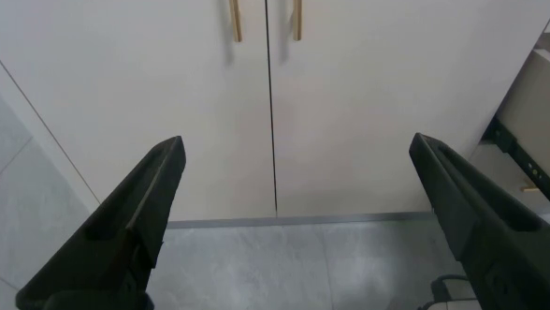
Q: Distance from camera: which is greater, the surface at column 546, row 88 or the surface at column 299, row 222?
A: the surface at column 299, row 222
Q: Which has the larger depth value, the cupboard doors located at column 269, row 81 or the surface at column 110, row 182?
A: the surface at column 110, row 182
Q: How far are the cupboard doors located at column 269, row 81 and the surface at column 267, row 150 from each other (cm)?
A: 15.5 cm
